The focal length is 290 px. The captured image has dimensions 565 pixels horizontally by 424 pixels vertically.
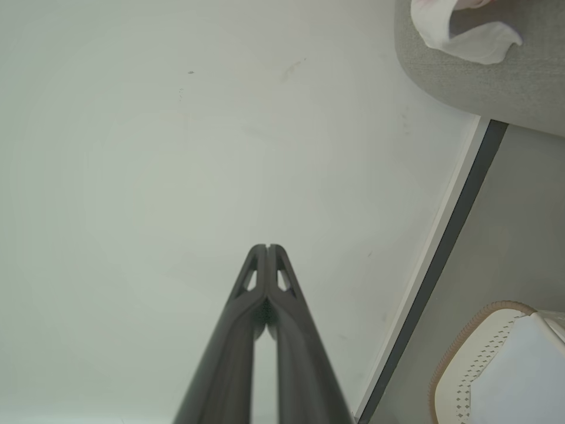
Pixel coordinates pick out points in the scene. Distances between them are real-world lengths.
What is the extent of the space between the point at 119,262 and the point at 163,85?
1.248 feet

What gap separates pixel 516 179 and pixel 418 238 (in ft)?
0.70

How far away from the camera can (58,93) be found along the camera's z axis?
46.0 cm

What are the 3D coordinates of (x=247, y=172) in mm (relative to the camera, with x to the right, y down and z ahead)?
(-69, -75, 556)

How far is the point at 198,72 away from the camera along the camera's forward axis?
0.48m

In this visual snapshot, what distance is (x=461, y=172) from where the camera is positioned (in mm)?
594

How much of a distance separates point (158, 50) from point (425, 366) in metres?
0.91

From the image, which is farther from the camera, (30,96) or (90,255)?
(90,255)

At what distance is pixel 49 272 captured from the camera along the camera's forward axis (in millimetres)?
594

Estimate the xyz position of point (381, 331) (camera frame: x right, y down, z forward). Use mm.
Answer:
(275, 333, 784)

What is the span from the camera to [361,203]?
0.61 meters

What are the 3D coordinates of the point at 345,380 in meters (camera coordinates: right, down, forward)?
(0.198, 0.527, 0.861)

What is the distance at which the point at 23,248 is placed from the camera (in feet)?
1.84

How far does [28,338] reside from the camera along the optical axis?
663 mm

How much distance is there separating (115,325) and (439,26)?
819mm

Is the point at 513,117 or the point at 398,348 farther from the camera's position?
the point at 398,348

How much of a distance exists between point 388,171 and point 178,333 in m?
0.64

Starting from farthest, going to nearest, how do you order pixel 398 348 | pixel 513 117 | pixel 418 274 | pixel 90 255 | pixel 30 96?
pixel 398 348 → pixel 418 274 → pixel 90 255 → pixel 30 96 → pixel 513 117

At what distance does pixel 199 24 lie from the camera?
0.45 m

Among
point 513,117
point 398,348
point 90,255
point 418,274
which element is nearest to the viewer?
point 513,117

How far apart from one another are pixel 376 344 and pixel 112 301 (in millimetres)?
717

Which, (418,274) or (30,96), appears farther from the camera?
(418,274)

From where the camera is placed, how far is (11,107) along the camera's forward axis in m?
0.46
